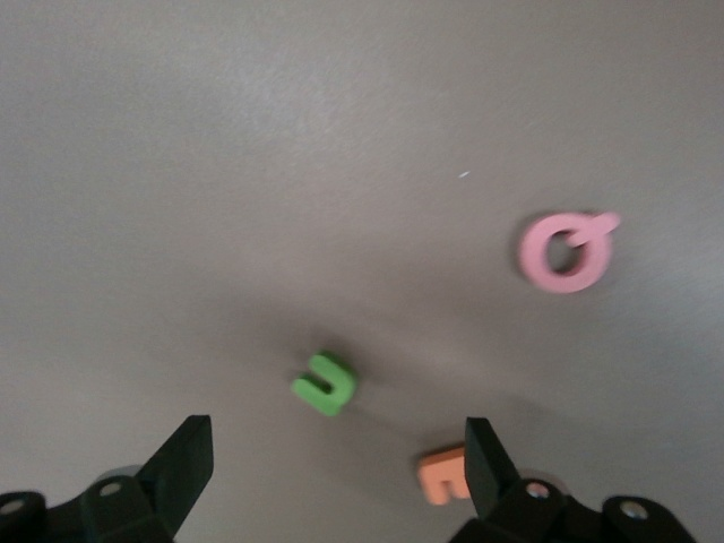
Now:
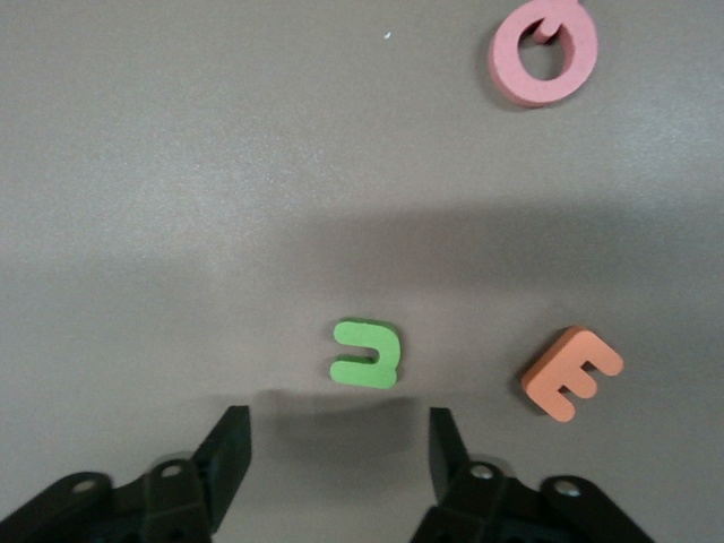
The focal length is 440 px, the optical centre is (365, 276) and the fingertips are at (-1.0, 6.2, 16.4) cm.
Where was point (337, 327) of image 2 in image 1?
[314, 357]
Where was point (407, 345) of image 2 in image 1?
[358, 393]
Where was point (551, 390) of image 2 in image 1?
[437, 479]
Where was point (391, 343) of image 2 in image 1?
[346, 387]
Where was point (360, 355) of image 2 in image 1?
[321, 382]
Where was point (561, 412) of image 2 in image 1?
[436, 496]
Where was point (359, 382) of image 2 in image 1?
[309, 401]
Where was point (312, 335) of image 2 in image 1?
[294, 349]
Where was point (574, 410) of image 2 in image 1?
[445, 500]
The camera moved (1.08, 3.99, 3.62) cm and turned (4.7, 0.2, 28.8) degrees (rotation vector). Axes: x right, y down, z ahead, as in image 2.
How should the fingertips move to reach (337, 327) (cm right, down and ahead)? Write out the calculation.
Match in image 1: (314, 357)
Lens distortion: small
Corrected for the turn = (314, 357) rotated by (-4.7, -0.2, -28.8) degrees = (367, 409)
Parallax in y = 409 - 327 = 82 px
Pixels from centre = 409 - 276 = 133 px
Depth = (focal length * move down - pixels from centre * move ahead) / parallax = (440 * 3.99 - 133 * 3.62) / 82 = (1755.6 - 481.46) / 82 = 1274.14 / 82 = 15.5 cm
Right of the camera = (x - centre x) * depth / focal length = (337 - 365) * 15.5 / 440 = -1.0 cm
Down from the camera = (y - centre y) * depth / focal length = (327 - 276) * 15.5 / 440 = 1.8 cm
From the fingertips = (right, down, depth) - fingertips = (-1.0, 1.8, 15.5) - (-1.0, 6.2, 16.4) = (0.0, -4.4, -0.9) cm
Between the fingers? no
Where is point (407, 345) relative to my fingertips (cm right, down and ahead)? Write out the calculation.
Match in image 1: (358, 393)
Lens distortion: small
Corrected for the turn = (358, 393) rotated by (-4.7, -0.2, -28.8) degrees = (424, 420)
Parallax in y = 420 - 345 = 75 px
Pixels from centre = 420 - 276 = 144 px
Depth = (focal length * move down - pixels from centre * move ahead) / parallax = (440 * 3.99 - 144 * 3.62) / 75 = (1755.6 - 521.28) / 75 = 1234.32 / 75 = 16.5 cm
Right of the camera = (x - centre x) * depth / focal length = (407 - 365) * 16.5 / 440 = 1.6 cm
Down from the camera = (y - centre y) * depth / focal length = (345 - 276) * 16.5 / 440 = 2.6 cm
From the fingertips = (right, down, depth) - fingertips = (1.6, 2.6, 16.5) - (-1.0, 6.2, 16.4) = (2.6, -3.6, 0.1) cm
Between the fingers? no
